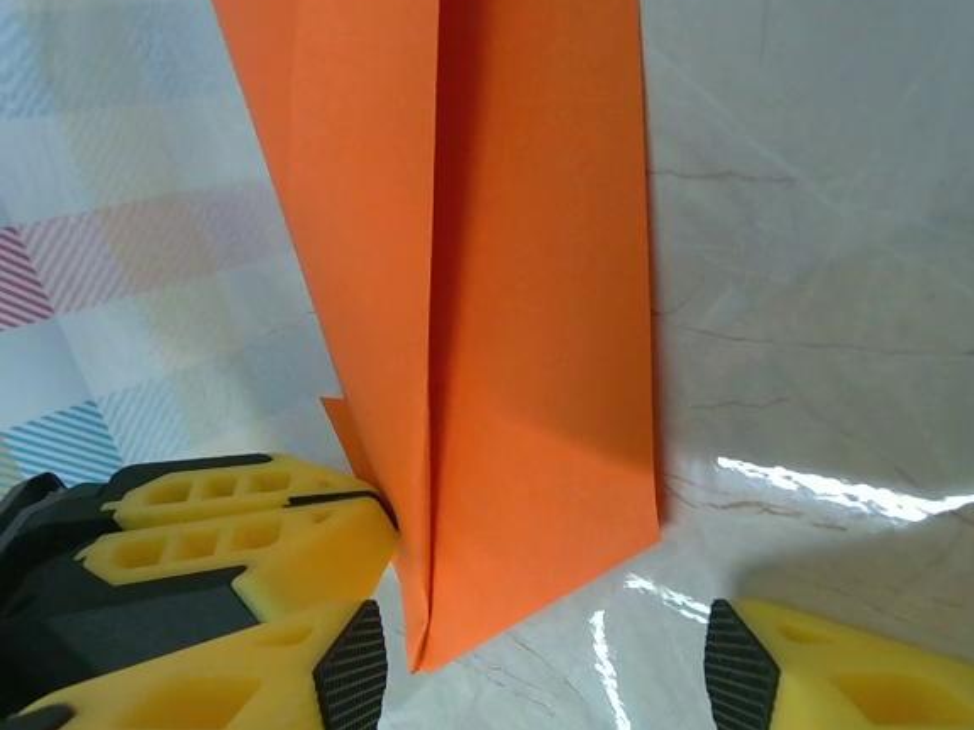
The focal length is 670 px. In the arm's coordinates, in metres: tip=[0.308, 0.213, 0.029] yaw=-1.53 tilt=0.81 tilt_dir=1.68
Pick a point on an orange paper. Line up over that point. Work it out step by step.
Orange paper: at (449, 126)
Where the gripper would land: (630, 564)
Error right in the image ≈ -0.035 m
Error up in the image ≈ 0.061 m
Image right, in the arm's axes = (cos(yaw), sin(yaw)) = (cos(-1.53), sin(-1.53)) = (0.041, -0.999)
Image up, in the arm's axes = (-sin(yaw), cos(yaw)) = (0.999, 0.041)
Move = error right · image right + error up · image up = -0.035 · (0.041, -0.999) + 0.061 · (0.999, 0.041) = (0.060, 0.037) m
Goal = tip + move = (0.308, 0.213) + (0.060, 0.037) = (0.368, 0.250) m
Distance to move = √(0.060² + 0.037²) = 0.070 m
Lined up before the move (within 0.02 m)? 0.070 ≥ 0.02, so no
